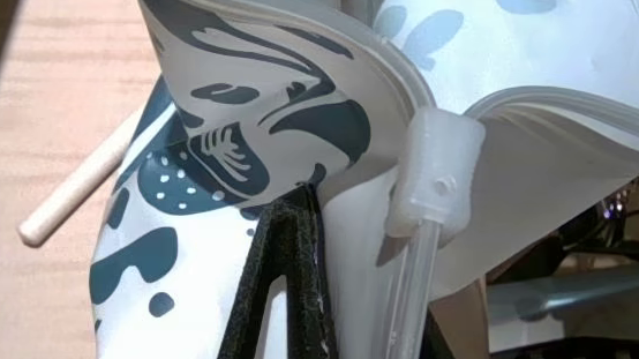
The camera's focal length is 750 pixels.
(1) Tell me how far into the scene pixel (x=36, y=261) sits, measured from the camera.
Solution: Roughly 27.2 cm
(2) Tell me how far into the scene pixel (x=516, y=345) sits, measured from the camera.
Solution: Roughly 80.6 cm
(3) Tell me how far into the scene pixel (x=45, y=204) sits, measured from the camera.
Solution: Roughly 28.0 cm
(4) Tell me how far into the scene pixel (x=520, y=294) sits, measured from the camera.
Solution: Roughly 83.9 cm
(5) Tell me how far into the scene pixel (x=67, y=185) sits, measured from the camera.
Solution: Roughly 28.6 cm
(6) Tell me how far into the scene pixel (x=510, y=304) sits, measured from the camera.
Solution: Roughly 83.3 cm
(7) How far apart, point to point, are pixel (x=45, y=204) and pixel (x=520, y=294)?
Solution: Roughly 65.8 cm
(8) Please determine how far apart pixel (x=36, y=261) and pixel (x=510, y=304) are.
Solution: Roughly 65.2 cm
